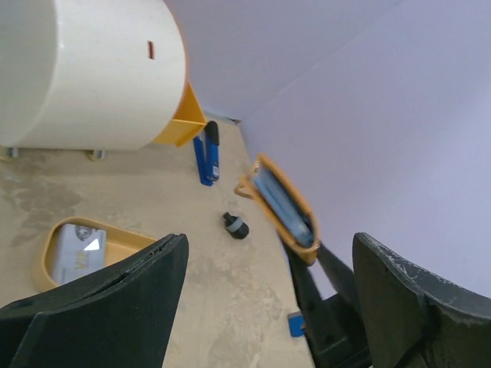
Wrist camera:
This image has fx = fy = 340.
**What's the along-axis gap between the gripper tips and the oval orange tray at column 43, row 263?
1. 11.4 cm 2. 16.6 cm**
1

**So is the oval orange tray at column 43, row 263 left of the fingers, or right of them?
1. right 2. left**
2

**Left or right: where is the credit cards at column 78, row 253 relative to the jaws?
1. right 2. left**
2

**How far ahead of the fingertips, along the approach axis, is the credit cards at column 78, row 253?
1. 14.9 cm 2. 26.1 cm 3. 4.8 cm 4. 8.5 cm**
1

